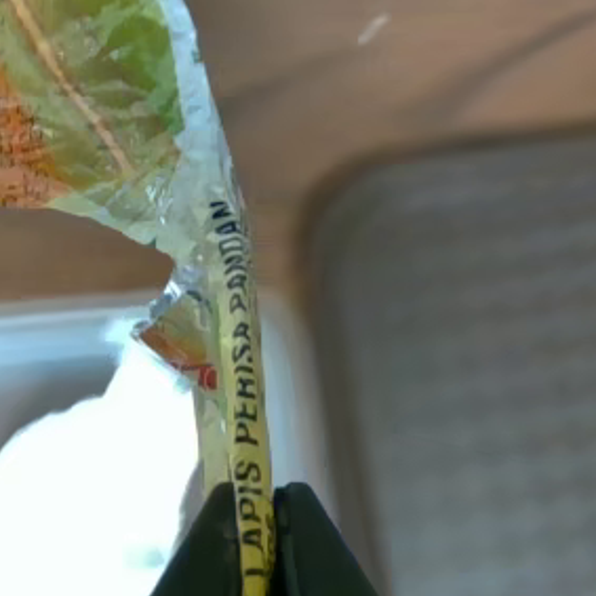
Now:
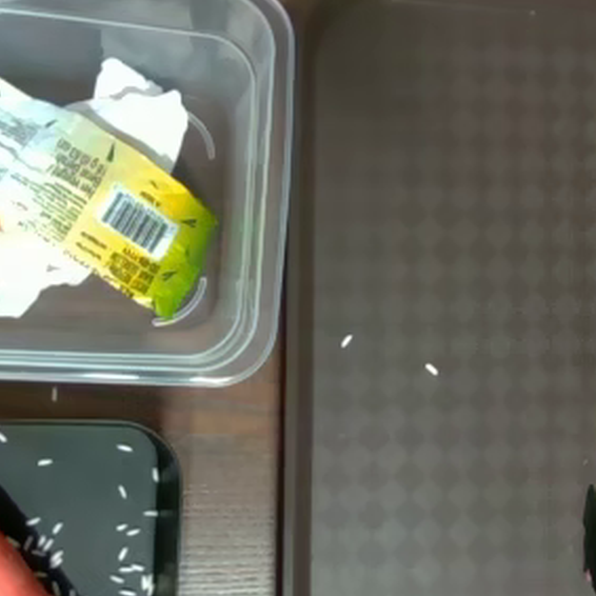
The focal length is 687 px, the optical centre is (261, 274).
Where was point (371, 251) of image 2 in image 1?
[450, 504]
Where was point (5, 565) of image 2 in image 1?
out of view
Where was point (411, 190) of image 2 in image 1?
[483, 418]
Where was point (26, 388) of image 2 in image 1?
out of view
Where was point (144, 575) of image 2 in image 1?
out of view
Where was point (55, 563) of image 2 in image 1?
out of view
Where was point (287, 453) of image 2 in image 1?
out of view
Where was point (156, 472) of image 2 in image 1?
out of view
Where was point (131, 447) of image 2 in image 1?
out of view
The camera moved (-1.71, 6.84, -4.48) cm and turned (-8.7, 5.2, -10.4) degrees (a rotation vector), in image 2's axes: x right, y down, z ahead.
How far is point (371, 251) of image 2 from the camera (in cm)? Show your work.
Match in image 1: (450, 504)
Lens distortion: small
Without the rotation = (450, 504) rotated by (8.7, -5.2, 10.4) degrees = (346, 413)
Parallax in y = 413 - 251 = 162 px
Pixels from centre = 413 - 274 = 139 px
Depth = (focal length * move down - pixels from centre * move ahead) / parallax = (687 * 6.84 - 139 * (-4.48)) / 162 = (4699.08 - (-622.72)) / 162 = 5321.8 / 162 = 32.9 cm
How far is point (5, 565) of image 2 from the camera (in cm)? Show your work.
Match in image 1: out of view, so can't triangulate
Estimated depth ≈ 27.6 cm
